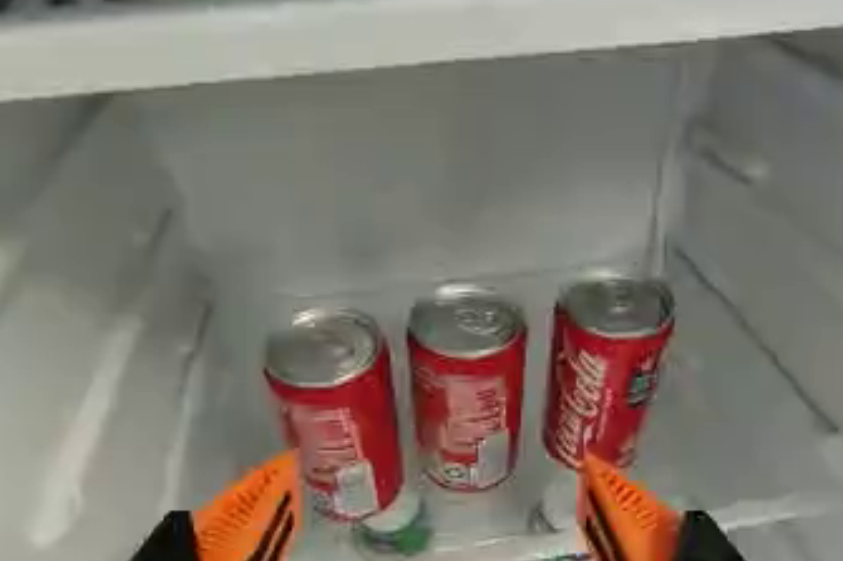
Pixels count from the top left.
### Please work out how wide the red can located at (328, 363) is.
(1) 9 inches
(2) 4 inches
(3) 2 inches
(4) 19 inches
3

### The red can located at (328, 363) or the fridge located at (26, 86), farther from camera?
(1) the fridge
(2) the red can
2

